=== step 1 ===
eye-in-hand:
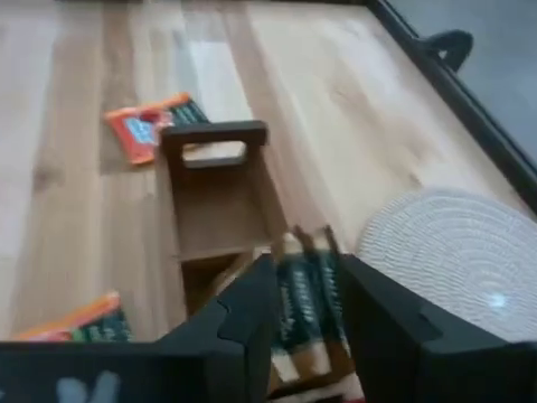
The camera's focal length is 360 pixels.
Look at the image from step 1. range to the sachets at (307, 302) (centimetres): 15.8
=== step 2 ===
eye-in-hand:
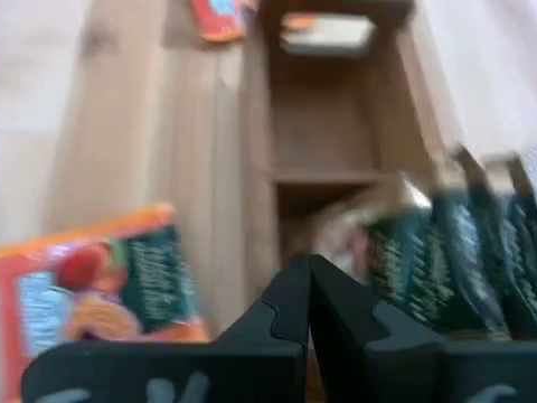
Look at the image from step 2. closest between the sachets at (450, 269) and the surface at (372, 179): sachets at (450, 269)
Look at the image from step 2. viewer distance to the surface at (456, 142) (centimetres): 20.6
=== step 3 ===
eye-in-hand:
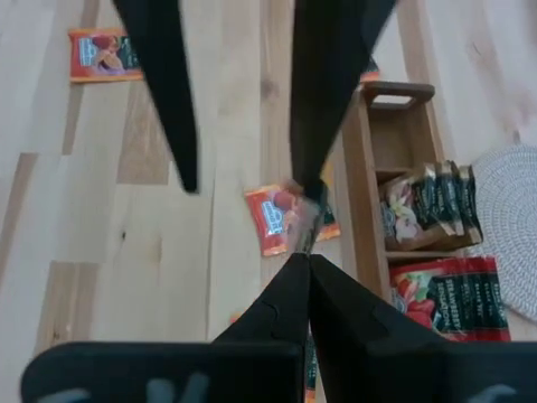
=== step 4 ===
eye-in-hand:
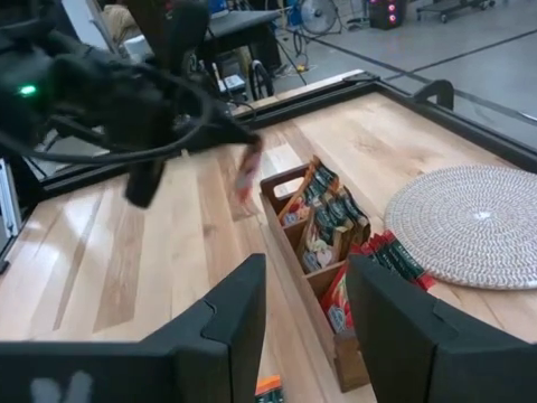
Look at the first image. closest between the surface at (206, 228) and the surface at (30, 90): surface at (206, 228)
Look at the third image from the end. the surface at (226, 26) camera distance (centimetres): 21.3
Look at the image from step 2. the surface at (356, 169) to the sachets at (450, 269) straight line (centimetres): 8.9
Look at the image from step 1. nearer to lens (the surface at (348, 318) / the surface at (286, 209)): surface at (348, 318)
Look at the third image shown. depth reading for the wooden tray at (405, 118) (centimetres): 37.2
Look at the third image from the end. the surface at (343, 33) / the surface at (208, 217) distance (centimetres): 14.9
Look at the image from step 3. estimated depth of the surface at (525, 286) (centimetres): 34.6
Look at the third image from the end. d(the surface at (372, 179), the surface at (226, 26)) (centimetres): 14.5
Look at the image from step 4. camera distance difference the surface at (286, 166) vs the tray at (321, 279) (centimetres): 27.1
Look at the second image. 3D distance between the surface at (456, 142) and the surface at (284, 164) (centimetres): 10.5
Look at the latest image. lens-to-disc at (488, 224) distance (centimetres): 36.6
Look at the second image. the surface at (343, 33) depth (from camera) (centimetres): 23.0
